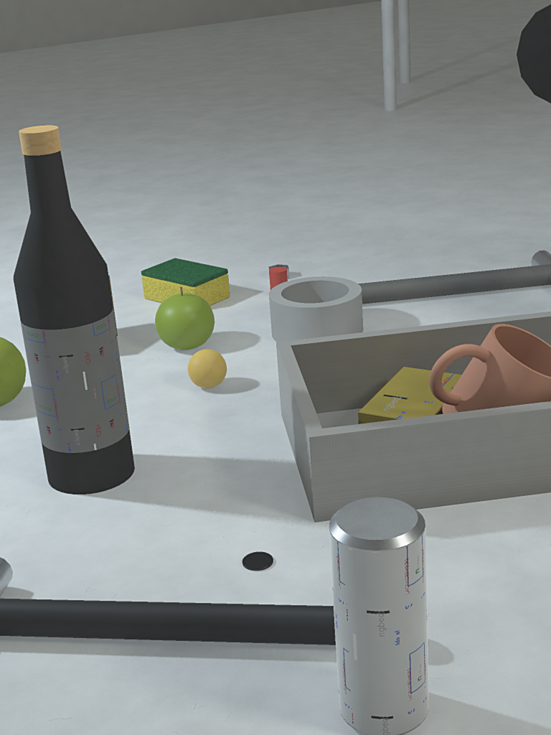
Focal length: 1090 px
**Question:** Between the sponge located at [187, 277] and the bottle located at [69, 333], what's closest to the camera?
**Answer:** the bottle

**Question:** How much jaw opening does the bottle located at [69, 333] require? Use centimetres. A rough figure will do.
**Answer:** 7cm

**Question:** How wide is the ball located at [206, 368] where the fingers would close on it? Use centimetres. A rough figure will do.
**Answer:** 4cm

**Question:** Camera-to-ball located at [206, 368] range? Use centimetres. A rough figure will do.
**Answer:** 108cm

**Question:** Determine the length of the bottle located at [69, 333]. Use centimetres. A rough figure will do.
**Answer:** 31cm

